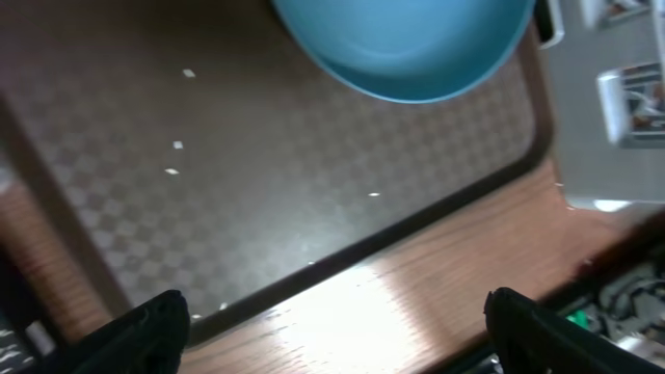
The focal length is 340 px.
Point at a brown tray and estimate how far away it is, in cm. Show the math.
Location: (234, 230)
Endpoints: (21, 172), (524, 172)
Span in pixels = 524 − 21 = 503 px
Real span ≈ 40.1 cm
Depth = focal length × real span ÷ span in pixels = 340 × 40.1 ÷ 503 = 27.1 cm
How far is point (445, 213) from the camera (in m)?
0.302
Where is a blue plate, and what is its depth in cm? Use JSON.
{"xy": [411, 50], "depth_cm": 27.9}
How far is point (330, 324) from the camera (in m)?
0.298
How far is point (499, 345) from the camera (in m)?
0.083
